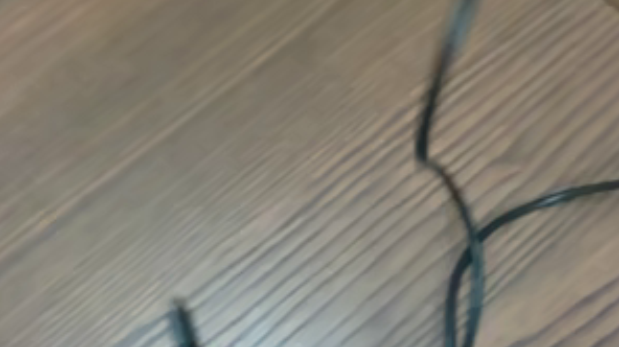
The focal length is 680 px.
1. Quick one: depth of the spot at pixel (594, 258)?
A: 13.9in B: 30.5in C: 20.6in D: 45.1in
A
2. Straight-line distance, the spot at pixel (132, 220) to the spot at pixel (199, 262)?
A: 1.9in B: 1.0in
A
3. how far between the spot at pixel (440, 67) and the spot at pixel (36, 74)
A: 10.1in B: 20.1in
A
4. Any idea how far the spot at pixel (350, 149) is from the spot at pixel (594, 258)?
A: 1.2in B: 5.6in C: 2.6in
B
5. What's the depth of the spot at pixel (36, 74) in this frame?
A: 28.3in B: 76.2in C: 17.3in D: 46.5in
C
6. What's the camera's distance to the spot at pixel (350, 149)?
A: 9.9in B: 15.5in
B
